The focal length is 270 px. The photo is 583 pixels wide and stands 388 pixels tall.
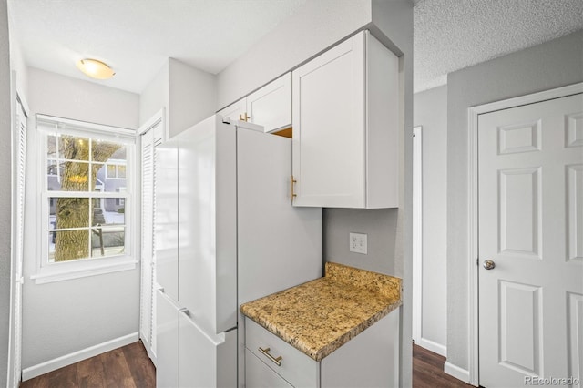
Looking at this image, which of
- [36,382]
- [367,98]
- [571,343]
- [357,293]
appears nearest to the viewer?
[367,98]

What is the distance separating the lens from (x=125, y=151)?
281 centimetres

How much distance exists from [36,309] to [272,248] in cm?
236

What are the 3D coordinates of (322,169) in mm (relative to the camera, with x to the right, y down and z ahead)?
(156, -124, 1362)

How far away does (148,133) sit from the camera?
259 cm

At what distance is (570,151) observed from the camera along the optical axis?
5.69ft

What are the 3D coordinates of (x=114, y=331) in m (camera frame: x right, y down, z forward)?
(-1.75, 1.35, 2.62)

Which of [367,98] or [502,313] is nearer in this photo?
[367,98]

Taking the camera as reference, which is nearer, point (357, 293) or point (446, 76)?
point (357, 293)

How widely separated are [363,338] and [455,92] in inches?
83.6

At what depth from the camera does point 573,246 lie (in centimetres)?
173

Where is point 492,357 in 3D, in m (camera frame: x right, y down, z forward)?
(1.54, 1.25, 2.04)

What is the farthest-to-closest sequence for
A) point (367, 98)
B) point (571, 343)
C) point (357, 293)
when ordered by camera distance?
1. point (571, 343)
2. point (357, 293)
3. point (367, 98)

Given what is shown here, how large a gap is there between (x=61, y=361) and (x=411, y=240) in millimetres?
3060

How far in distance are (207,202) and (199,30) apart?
1277 mm

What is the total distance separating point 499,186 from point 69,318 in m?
3.79

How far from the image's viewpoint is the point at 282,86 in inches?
64.4

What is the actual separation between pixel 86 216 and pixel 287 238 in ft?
7.44

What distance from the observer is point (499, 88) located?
6.60 ft

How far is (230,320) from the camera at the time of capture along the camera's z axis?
1.23m

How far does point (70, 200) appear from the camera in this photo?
2506 mm

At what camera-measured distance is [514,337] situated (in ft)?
6.38

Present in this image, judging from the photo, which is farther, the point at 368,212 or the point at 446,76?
the point at 446,76
